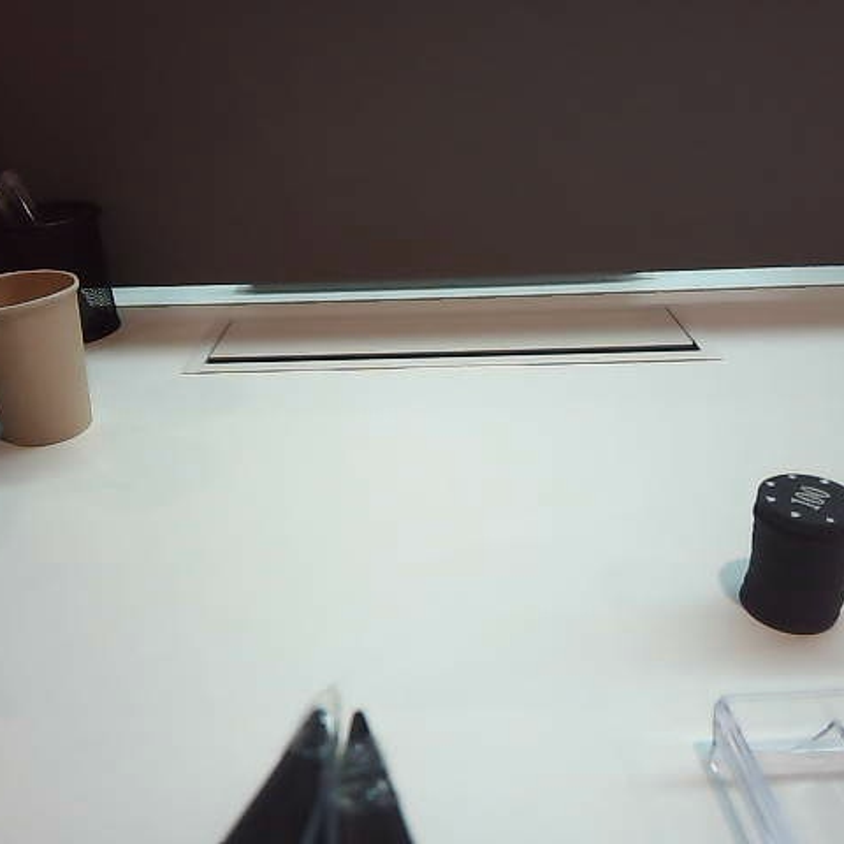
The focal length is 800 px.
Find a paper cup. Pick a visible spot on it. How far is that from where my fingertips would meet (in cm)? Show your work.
Where the fingertips would meet: at (334, 744), depth ≈ 9.5 cm
Paper cup: at (21, 352), depth ≈ 46.3 cm
Ahead = object depth − fingertip depth = 46.3 − 9.5 = 36.8 cm
Right of the fingertips ≈ -21.6 cm
Down from the fingertips ≈ -7.9 cm
Distance = √(ahead² + right² + down²) = √(36.8² + (-21.6)² + (-7.9)²) = 43.4 cm
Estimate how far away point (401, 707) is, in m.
0.302
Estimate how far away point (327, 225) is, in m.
0.677
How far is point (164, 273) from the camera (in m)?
0.699
